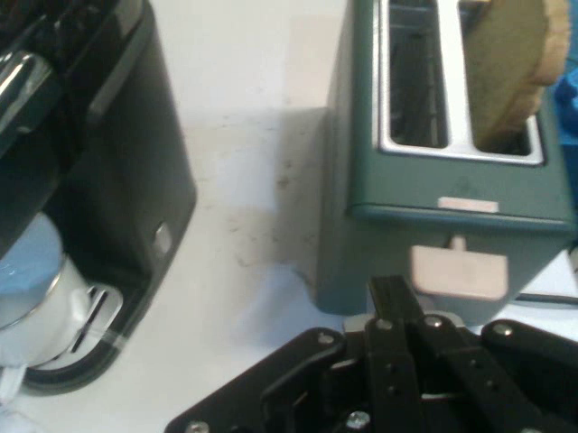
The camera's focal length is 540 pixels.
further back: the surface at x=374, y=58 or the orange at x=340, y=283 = Not in view.
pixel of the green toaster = x=433, y=216
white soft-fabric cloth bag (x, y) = Can't see any white soft-fabric cloth bag.
